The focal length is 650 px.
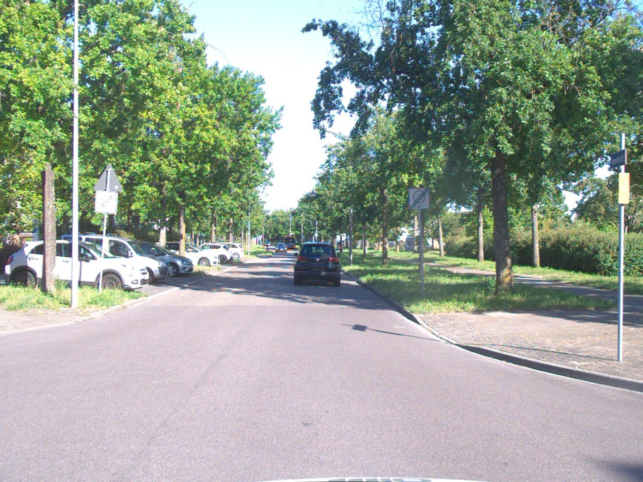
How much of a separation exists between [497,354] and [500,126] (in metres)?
5.53

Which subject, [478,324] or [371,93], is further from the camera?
[371,93]

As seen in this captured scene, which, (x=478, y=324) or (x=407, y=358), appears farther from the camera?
(x=478, y=324)

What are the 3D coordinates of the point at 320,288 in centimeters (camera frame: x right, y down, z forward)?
(-5, 165, 2367)

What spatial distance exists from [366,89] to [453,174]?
4721 millimetres

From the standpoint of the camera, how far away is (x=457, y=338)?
11.6 metres

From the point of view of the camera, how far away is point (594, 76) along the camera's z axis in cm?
1313

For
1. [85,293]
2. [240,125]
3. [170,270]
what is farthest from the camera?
[240,125]

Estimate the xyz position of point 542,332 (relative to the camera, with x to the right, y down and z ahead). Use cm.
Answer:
(402, 158, 1166)

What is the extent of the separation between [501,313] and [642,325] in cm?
303

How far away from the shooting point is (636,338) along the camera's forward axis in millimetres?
10540

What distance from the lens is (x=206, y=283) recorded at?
26984 millimetres

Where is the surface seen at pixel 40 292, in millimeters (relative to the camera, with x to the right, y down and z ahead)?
(-7535, 1307, 17717)

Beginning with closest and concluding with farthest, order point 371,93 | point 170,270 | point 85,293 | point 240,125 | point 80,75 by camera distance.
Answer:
1. point 80,75
2. point 85,293
3. point 371,93
4. point 170,270
5. point 240,125

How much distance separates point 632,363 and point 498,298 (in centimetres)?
729

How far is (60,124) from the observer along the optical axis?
58.4 feet

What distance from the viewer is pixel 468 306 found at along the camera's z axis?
49.5 ft

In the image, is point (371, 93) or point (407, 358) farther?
point (371, 93)

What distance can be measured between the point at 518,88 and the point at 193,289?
1437 cm

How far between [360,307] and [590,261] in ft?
67.7

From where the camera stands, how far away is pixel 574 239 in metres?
36.3

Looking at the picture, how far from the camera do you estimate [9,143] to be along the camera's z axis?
16.2m

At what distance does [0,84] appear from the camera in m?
14.6
